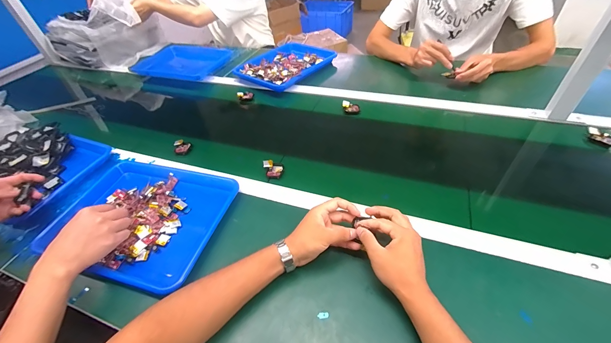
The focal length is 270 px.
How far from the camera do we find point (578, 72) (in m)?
0.592

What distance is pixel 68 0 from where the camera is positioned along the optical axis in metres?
1.152

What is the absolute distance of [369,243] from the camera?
401 millimetres

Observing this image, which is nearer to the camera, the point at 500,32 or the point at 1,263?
the point at 1,263

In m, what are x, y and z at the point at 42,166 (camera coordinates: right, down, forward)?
(-0.633, -0.012, 0.659)

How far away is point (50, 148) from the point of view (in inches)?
26.67

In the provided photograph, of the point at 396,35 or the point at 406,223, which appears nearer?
the point at 406,223

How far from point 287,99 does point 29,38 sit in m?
1.379

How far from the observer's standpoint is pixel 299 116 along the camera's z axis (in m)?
0.830

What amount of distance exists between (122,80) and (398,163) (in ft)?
3.988

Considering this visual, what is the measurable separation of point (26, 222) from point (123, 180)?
185 mm

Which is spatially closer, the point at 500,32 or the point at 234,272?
the point at 234,272

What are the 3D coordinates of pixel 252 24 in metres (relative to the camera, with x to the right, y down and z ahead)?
(-0.232, -0.650, 1.206)

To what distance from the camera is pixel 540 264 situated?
42.3 cm

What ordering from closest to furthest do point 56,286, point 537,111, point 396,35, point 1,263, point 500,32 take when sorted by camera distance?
point 56,286
point 1,263
point 537,111
point 500,32
point 396,35

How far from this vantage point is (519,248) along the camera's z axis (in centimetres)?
44.9

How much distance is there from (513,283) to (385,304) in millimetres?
196

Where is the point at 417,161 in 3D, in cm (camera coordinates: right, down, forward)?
(47.0, -4.4, 115.4)

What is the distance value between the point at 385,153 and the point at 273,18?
1.764 meters

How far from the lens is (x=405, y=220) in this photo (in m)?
0.416

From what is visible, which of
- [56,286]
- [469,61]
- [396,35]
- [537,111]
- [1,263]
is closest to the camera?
[56,286]

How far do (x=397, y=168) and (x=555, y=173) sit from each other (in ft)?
1.759

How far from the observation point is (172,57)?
1114mm
